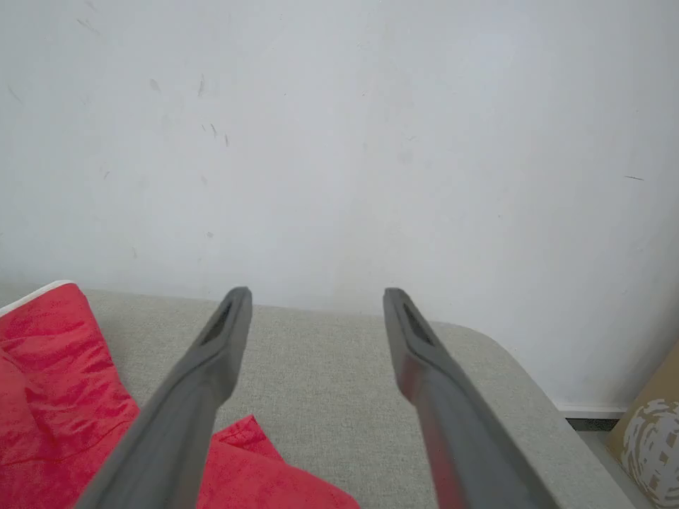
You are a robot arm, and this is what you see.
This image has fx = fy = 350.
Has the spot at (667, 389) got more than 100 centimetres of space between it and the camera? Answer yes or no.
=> No.
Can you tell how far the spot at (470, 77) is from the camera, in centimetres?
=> 48.7 centimetres.
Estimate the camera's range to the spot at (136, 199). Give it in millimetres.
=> 527 millimetres.
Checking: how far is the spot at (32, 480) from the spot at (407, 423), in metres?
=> 0.274 metres.
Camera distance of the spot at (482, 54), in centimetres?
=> 47.8 centimetres.
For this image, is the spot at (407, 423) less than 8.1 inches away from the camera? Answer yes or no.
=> No.
